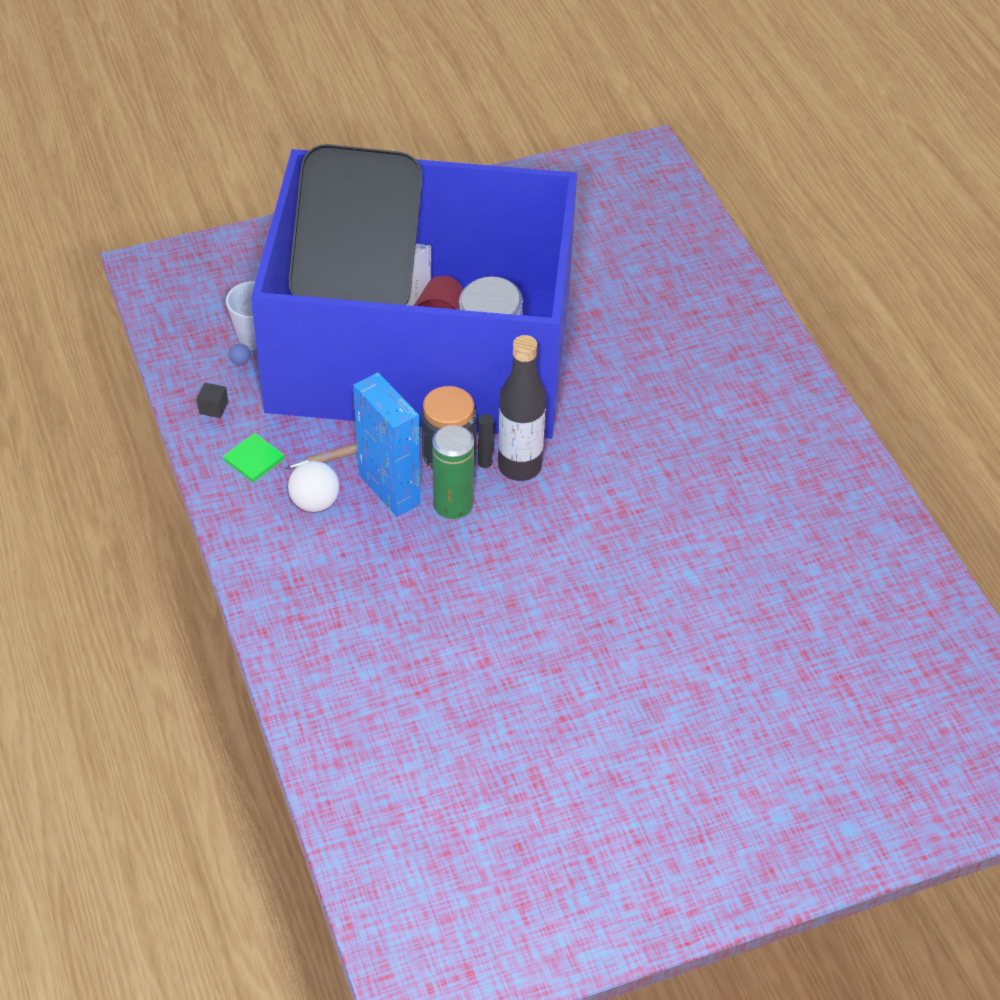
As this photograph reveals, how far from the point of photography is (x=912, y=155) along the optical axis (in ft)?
12.809

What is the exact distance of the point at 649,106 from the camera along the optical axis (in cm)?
399.2

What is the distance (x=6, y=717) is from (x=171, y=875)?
406mm

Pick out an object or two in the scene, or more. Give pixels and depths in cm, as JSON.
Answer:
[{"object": "bottle", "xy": [522, 415], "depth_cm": 238.8}, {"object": "cylinder", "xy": [485, 441], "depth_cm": 245.9}]

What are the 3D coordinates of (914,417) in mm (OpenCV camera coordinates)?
(766, -152, 3420)

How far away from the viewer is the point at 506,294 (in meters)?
2.486

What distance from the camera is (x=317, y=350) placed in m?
2.451

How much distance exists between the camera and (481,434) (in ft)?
8.040

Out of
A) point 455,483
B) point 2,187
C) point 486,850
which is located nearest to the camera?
point 486,850

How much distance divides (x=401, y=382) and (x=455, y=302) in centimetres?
13.6

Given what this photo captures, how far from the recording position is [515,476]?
248.1 centimetres

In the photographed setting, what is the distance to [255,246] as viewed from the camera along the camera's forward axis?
2.774 m

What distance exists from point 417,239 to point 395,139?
129.5cm

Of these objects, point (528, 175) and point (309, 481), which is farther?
point (528, 175)

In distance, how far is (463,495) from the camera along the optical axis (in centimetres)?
240.5

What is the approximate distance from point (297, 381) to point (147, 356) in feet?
0.853

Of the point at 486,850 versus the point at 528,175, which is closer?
the point at 486,850

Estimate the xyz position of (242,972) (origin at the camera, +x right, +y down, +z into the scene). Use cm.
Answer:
(-37.4, 68.6, 268.8)
